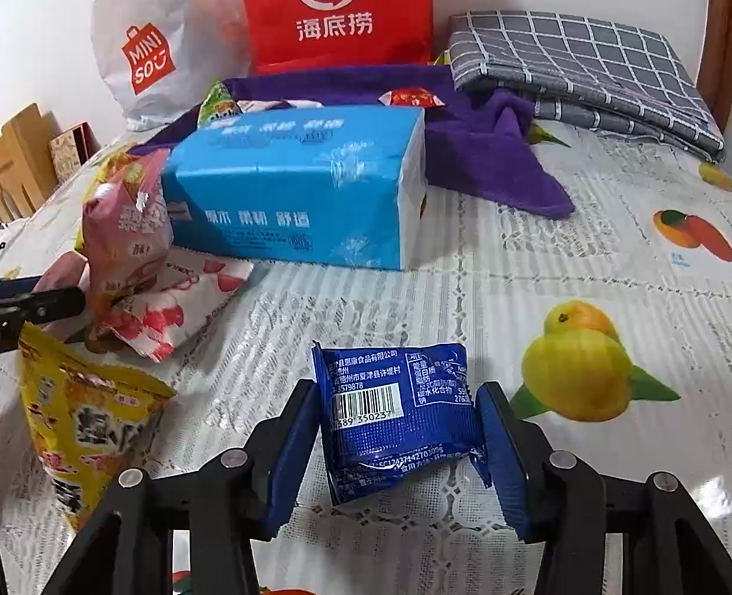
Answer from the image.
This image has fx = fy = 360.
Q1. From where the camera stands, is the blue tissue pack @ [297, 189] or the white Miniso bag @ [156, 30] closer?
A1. the blue tissue pack

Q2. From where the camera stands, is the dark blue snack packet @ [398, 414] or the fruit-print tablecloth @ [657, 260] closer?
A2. the dark blue snack packet

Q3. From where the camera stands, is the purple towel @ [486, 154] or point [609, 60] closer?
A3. the purple towel @ [486, 154]

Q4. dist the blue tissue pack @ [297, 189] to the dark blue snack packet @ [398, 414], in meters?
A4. about 0.110 meters

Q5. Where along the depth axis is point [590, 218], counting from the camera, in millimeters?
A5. about 198 millimeters

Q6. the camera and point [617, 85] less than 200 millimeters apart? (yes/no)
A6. no

